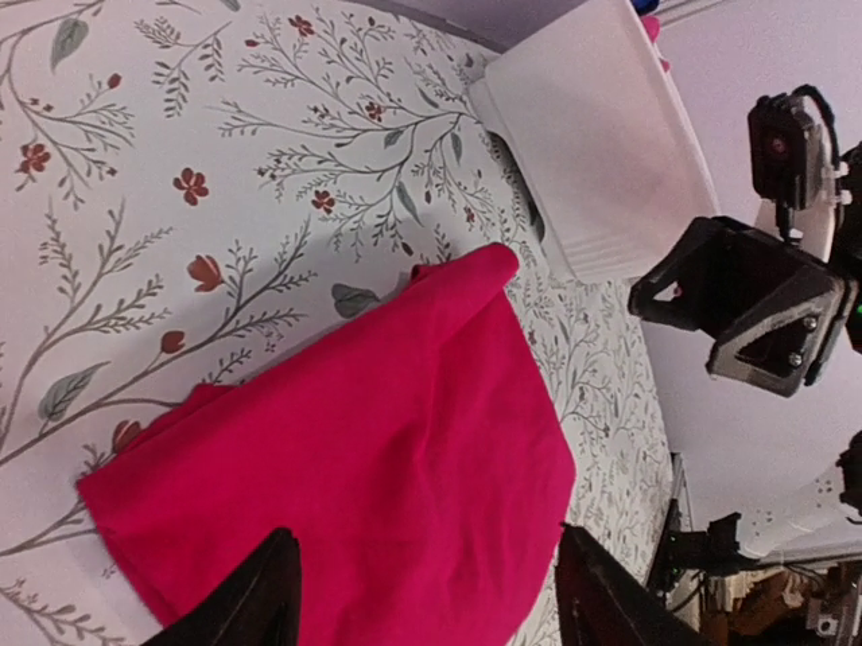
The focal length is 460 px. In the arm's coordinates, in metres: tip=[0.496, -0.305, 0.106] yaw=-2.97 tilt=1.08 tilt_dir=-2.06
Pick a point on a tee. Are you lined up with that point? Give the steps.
Tee: pixel (364, 473)
Where the gripper would land if it went straight down: (252, 511)
Gap right in the picture ≈ 0.051 m
Gap up in the picture ≈ 0.015 m
Picture right, in the arm's axes = (cos(yaw), sin(yaw)) = (cos(-2.97), sin(-2.97)) = (-0.985, -0.171)
Picture up, in the arm's axes = (-sin(yaw), cos(yaw)) = (0.171, -0.985)
Move = gap right × picture right + gap up × picture up = 0.051 × (-0.985, -0.171) + 0.015 × (0.171, -0.985) = (-0.048, -0.023) m
New position = tip + move = (0.496, -0.305) + (-0.048, -0.023) = (0.448, -0.328) m
Distance to move = √((-0.048)² + (-0.023)²) = 0.053 m
Lined up (within 0.02 m)? 0.053 ≥ 0.02, so no
